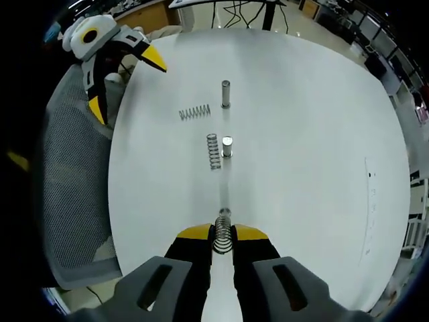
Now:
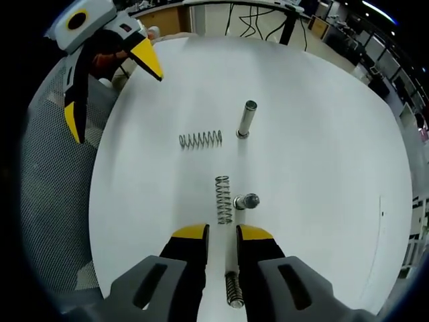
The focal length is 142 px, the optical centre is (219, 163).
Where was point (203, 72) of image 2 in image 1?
[194, 63]
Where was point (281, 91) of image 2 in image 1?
[258, 71]
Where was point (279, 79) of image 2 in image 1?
[257, 62]
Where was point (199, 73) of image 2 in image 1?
[190, 63]
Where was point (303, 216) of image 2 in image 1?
[279, 164]
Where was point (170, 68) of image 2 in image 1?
[167, 61]
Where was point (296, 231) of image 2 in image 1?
[273, 175]
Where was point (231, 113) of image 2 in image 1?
[217, 91]
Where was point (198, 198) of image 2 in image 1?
[195, 152]
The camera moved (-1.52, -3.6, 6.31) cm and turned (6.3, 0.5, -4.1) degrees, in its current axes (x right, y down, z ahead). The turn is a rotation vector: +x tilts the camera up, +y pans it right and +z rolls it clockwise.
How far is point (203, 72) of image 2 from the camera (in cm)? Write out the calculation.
In image 1: (194, 63)
Lens distortion: too large to triangulate
Estimated depth: about 22.0 cm
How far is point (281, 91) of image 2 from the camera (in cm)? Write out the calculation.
In image 1: (258, 71)
Lens distortion: too large to triangulate
Estimated depth: about 21.0 cm
